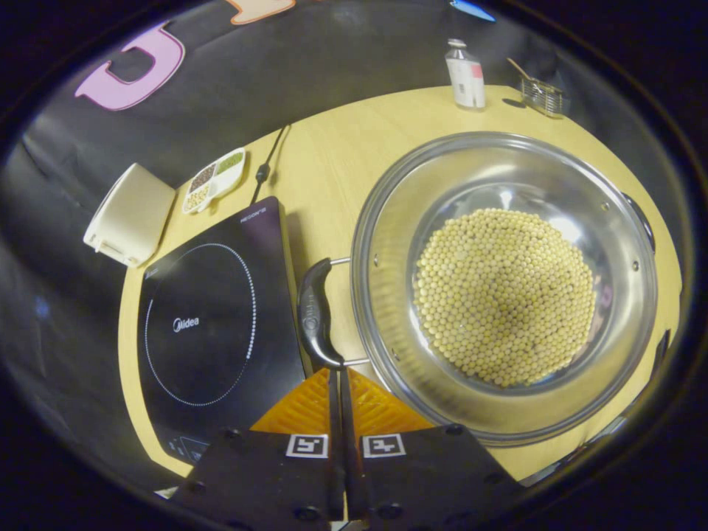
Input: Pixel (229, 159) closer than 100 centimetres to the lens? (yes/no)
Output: Yes
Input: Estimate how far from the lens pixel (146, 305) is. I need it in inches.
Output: 8.9 inches
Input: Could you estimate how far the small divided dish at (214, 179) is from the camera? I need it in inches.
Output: 14.6 inches
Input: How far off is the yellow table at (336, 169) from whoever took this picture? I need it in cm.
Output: 30.6 centimetres
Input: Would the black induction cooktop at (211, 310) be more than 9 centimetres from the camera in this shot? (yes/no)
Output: Yes
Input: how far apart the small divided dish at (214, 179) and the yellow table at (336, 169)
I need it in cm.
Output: 25.2 centimetres
